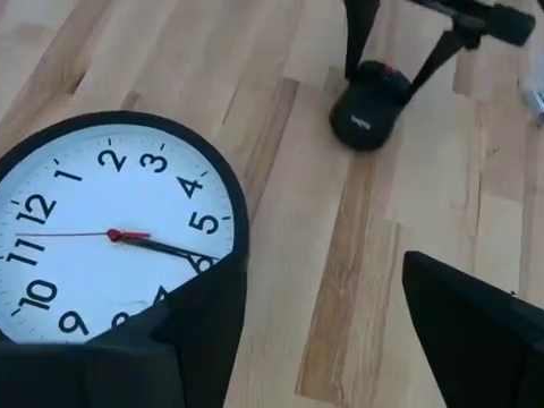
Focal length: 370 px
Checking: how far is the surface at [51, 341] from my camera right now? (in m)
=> 0.257
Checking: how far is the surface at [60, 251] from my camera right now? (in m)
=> 0.281
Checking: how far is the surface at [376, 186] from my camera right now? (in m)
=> 0.344
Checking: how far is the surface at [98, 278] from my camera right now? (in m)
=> 0.276
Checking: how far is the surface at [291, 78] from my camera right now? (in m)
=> 0.378
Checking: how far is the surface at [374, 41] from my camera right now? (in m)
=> 0.409
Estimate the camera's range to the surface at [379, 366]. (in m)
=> 0.289
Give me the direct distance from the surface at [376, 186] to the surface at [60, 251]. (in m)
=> 0.269
